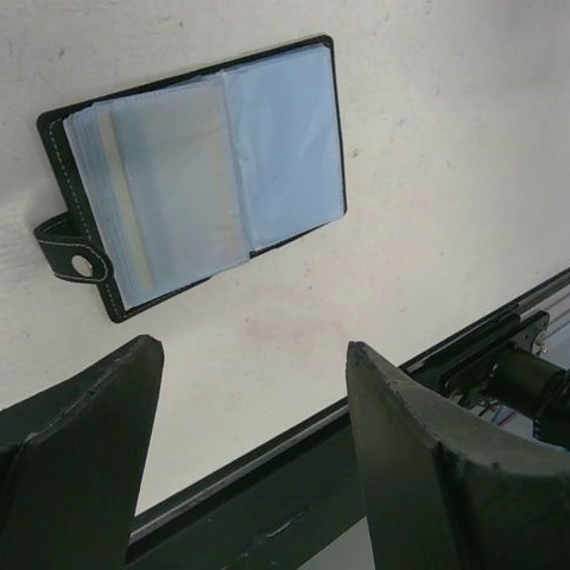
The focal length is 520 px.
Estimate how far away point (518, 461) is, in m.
0.064
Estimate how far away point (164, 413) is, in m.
0.302
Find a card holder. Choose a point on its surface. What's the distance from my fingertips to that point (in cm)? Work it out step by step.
Where the fingertips would meet: pixel (251, 350), depth ≈ 14.9 cm
Card holder: pixel (196, 157), depth ≈ 23.7 cm
Ahead = object depth - fingertip depth = 23.7 - 14.9 = 8.8 cm
Right of the fingertips ≈ -2.8 cm
Down from the fingertips ≈ -7.9 cm
Distance = √(ahead² + right² + down²) = √(8.8² + (-2.8)² + (-7.9)²) = 12.2 cm
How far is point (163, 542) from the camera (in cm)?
34.0
